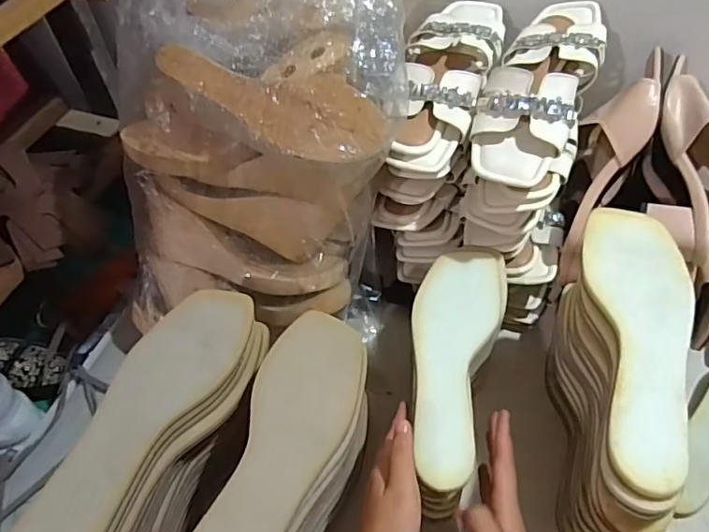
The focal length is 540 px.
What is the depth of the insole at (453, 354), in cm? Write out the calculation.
Edges: (479, 250), (431, 489)
Real span ~ 22.6 cm
Apparent span = sqrt((479 - 431)**2 + (489 - 250)**2) = 244 px
Depth = focal length * real span / apparent span = 540 * 22.6 / 244 = 50.0 cm
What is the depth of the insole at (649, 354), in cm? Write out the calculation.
Edges: (638, 212), (638, 492)
Real span ~ 21.4 cm
Apparent span = 492 - 212 = 280 px
Depth = focal length * real span / apparent span = 540 * 21.4 / 280 = 41.3 cm
